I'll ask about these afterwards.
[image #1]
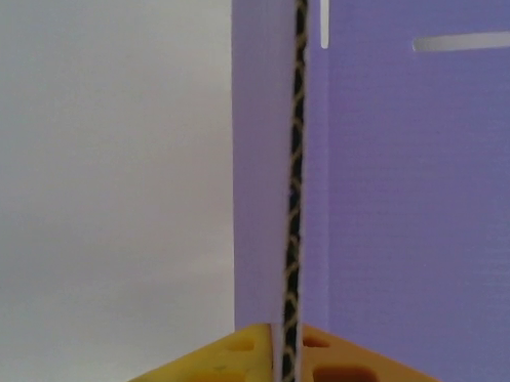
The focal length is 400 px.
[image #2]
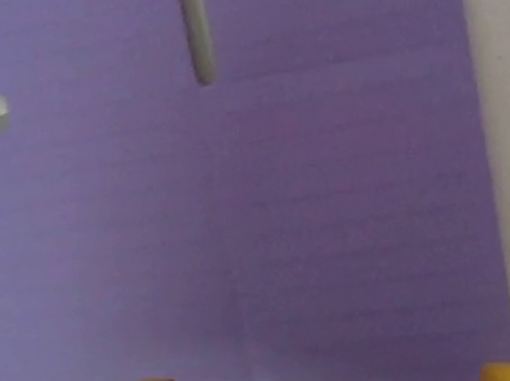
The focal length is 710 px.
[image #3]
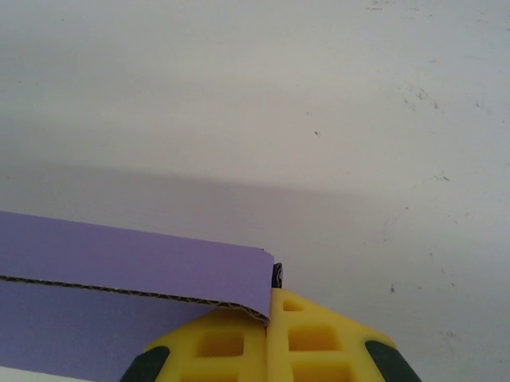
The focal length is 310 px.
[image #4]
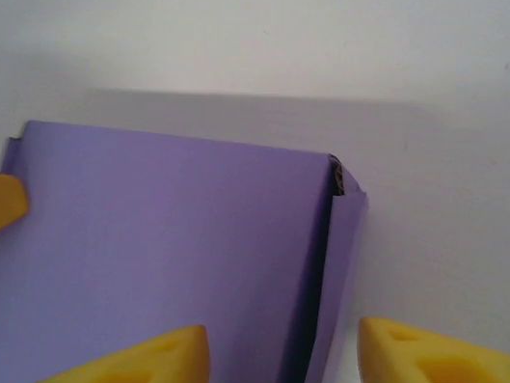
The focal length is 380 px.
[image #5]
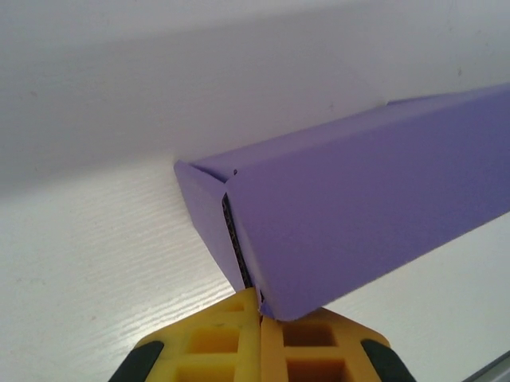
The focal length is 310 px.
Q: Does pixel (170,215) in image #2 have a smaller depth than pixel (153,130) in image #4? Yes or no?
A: Yes
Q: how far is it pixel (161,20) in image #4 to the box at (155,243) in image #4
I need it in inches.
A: 5.1 in
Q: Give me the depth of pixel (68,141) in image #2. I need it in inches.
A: 4.5 in
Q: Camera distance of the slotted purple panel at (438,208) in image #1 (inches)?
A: 6.8 in
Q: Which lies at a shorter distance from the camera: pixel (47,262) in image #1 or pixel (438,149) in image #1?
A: Pixel (438,149) in image #1
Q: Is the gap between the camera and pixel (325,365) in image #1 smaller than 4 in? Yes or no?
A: Yes
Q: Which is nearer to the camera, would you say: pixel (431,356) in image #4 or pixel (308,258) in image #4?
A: Pixel (431,356) in image #4
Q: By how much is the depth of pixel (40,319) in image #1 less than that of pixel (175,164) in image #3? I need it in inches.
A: 1.5 in
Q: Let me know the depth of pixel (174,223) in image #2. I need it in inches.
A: 4.4 in
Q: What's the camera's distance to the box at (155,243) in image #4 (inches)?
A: 5.0 in
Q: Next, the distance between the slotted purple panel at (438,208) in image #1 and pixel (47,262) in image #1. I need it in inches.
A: 7.6 in
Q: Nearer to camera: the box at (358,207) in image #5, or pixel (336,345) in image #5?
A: Pixel (336,345) in image #5
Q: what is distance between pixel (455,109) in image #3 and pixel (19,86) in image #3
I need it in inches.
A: 14.8 in
